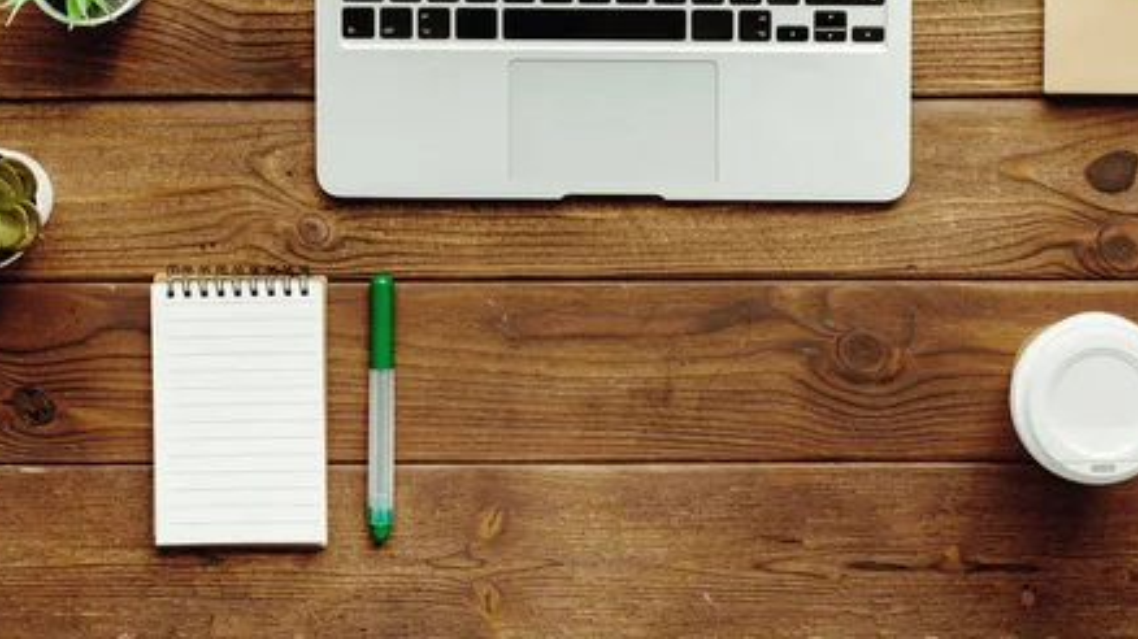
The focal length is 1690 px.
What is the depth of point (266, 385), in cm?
87.5
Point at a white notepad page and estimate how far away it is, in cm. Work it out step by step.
Location: (240, 411)
Endpoints: (240, 279), (240, 544)
Apparent size = 544 - 279 = 265 px
Physical size ≈ 13.7 cm
Depth = focal length × physical size / apparent size = 1690 × 13.7 / 265 = 87.4 cm
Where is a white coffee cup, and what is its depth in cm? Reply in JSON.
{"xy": [1095, 398], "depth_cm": 83.9}
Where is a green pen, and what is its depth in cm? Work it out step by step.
Location: (380, 414)
Endpoints: (378, 544), (383, 276)
Apparent size = √((383 - 378)² + (544 - 276)²) = 268 px
Physical size ≈ 13.9 cm
Depth = focal length × physical size / apparent size = 1690 × 13.9 / 268 = 87.7 cm
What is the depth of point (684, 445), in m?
0.886
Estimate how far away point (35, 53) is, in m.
0.885
